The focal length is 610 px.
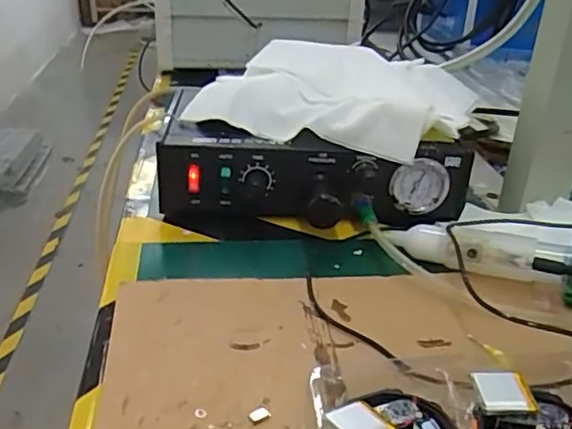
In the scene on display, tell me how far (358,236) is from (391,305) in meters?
0.079

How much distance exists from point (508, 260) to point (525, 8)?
7.71 inches

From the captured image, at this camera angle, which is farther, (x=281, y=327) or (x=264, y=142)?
(x=264, y=142)

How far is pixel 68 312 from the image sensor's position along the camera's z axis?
64.54 inches

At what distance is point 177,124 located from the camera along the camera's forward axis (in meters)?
0.484

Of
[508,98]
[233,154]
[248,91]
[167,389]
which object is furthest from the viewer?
[508,98]

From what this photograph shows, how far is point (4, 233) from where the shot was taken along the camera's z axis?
6.792 ft

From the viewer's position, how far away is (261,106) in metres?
0.473

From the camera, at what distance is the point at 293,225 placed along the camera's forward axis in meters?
0.476

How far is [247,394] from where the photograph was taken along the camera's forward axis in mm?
308

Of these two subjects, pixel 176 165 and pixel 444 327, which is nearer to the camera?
pixel 444 327

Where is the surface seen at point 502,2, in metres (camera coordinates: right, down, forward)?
(0.316, -0.309, 0.907)

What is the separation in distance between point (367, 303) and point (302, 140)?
0.139 metres

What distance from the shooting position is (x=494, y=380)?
26.7 cm

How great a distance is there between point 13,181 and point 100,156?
1.636 feet

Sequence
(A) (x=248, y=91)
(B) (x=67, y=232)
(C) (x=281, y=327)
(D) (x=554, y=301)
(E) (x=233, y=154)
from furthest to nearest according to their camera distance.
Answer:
1. (B) (x=67, y=232)
2. (A) (x=248, y=91)
3. (E) (x=233, y=154)
4. (D) (x=554, y=301)
5. (C) (x=281, y=327)

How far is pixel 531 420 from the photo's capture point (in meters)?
0.254

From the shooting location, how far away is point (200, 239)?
0.455m

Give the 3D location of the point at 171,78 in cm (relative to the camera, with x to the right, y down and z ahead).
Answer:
(-16.0, -18.9, 85.9)

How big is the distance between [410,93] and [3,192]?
2084mm

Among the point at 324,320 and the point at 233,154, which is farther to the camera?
the point at 233,154

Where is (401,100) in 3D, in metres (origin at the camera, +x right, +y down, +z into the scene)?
(0.088, -0.087, 0.472)
